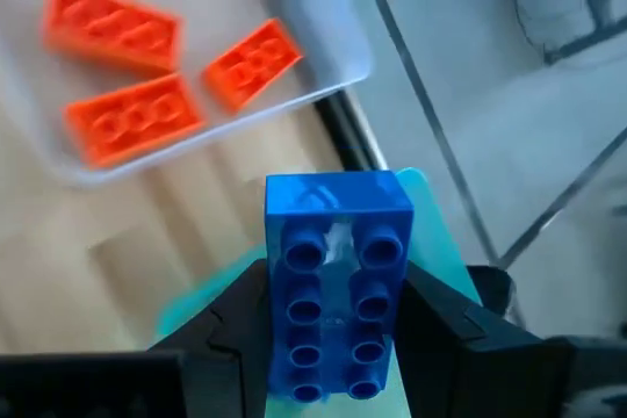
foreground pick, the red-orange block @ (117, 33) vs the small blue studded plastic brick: the small blue studded plastic brick
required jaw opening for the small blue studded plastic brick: 3.0cm
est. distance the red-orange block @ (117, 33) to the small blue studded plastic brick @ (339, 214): 18.9cm
